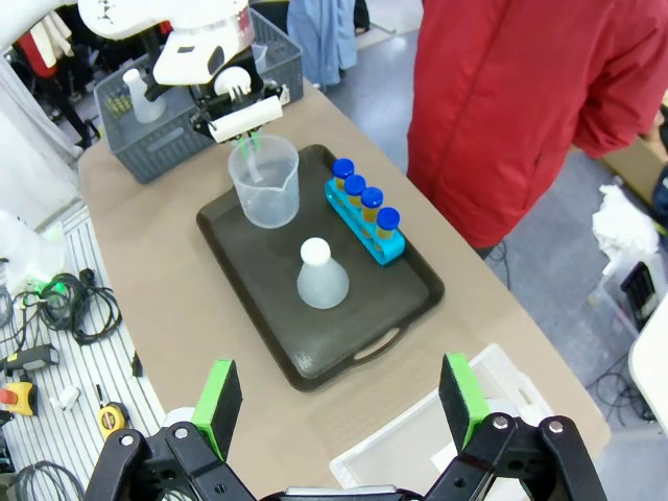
What is the depth value of the point at column 56, row 68?

132.9 centimeters

Where along the depth axis is the point at column 330, row 411, counting from the camera?

54.5 centimeters

Taking 350 centimeters as the threshold, is the point at column 29, row 170 beyond it from the camera?

nope

